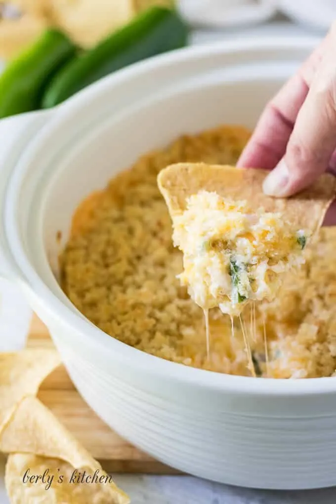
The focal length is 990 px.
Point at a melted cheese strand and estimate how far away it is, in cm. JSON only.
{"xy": [247, 348], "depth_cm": 35.1}
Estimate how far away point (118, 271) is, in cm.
39.4
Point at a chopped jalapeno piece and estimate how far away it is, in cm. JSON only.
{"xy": [236, 278], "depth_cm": 32.5}
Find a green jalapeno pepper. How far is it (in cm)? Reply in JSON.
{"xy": [119, 52], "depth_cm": 52.1}
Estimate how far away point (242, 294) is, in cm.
32.5
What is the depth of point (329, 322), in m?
0.365
